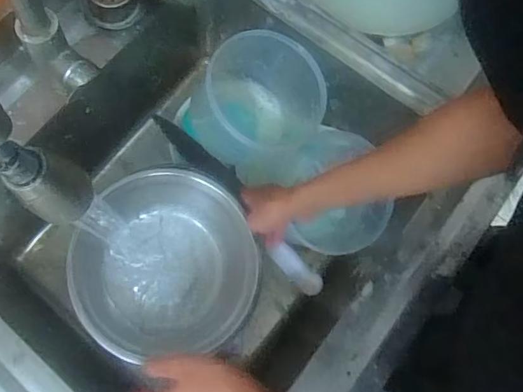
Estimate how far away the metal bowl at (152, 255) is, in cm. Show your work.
Edge pixels: (161, 167), (161, 357)
Physical span ~ 24.4 cm
Span in pixels = 357 - 167 = 190 px
Focal length ~ 470 px
Distance = focal length * physical span / span in pixels = 470 * 24.4 / 190 = 60.4 cm
